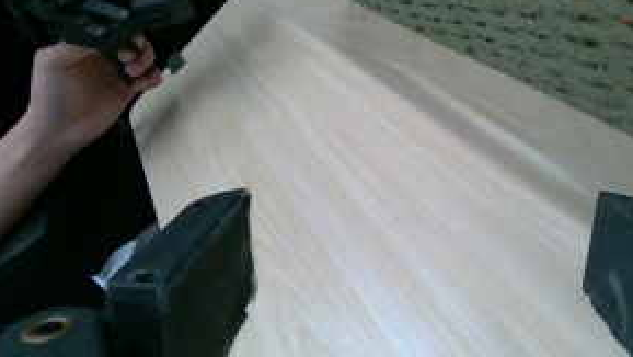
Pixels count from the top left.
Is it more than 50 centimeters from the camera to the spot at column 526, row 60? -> no
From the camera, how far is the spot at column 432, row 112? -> 27.6 centimeters
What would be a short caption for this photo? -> Gripper jaws over an empty tabletop
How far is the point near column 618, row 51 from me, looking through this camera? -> 15.4 centimeters
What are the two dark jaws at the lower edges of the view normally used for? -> They are used to grip and hold objects.
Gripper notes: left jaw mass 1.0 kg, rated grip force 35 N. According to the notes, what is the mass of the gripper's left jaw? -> The left jaw's mass is 1.0 kg.
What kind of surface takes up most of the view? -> It is a smooth, pale surface with a wood grain.
